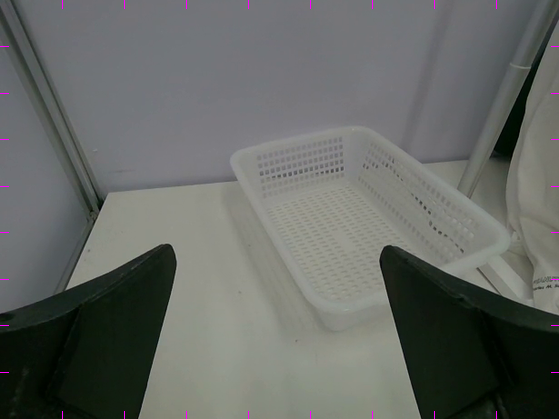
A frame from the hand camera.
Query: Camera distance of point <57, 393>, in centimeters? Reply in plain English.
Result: From the lens, point <57, 393> is about 7.2 cm away.
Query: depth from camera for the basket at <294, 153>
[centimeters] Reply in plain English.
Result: The basket at <294, 153> is at a depth of 61.5 cm.
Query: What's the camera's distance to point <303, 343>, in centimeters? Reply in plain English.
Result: The depth of point <303, 343> is 42.2 cm.
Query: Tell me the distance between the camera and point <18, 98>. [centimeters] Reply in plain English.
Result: The distance between the lens and point <18, 98> is 50.3 cm.
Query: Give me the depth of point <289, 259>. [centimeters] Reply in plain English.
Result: By my estimate, point <289, 259> is 39.2 cm from the camera.
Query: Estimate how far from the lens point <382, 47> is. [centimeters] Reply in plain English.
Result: Point <382, 47> has a depth from the camera of 57.6 cm.
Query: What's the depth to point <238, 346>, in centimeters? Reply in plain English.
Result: Point <238, 346> is at a depth of 42.1 cm.
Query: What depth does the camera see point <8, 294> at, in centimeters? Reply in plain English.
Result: Along the camera's viewing axis, point <8, 294> is 44.8 cm out.
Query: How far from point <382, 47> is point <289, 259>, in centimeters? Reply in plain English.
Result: Going straight from point <289, 259> to point <382, 47> covers 40.2 cm.
